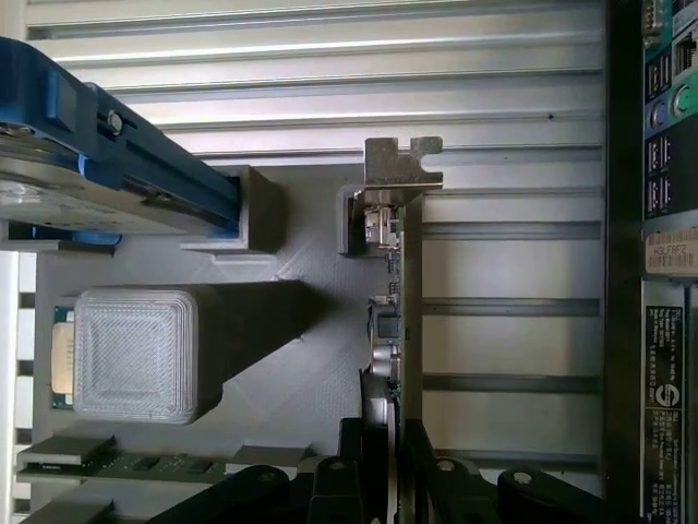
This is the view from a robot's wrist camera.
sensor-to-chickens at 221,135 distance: Chickens not found.
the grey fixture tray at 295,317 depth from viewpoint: 21.1 cm.
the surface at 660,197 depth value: 18.3 cm.
